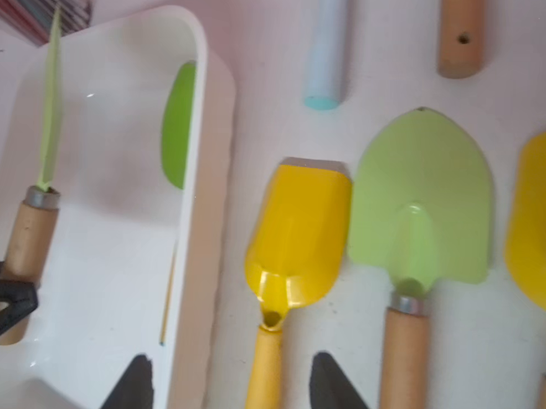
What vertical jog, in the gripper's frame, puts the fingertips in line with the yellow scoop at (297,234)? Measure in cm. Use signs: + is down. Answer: 6.0
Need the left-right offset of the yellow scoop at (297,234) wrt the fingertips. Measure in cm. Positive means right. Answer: 4.2
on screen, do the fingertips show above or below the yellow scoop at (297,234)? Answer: Below.
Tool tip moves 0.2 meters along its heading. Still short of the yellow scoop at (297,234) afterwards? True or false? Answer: False.
